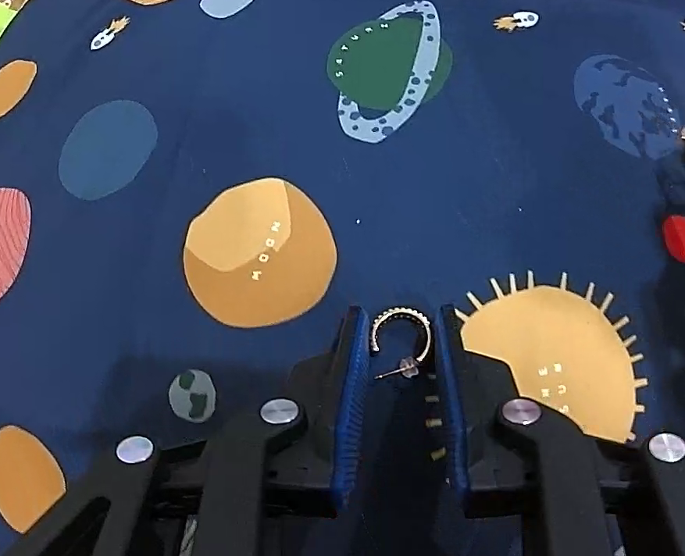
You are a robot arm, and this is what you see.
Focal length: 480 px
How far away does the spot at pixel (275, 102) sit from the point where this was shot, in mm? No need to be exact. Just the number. 159
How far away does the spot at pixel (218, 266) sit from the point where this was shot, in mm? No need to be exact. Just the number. 140
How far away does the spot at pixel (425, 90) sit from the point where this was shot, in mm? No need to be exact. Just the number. 160
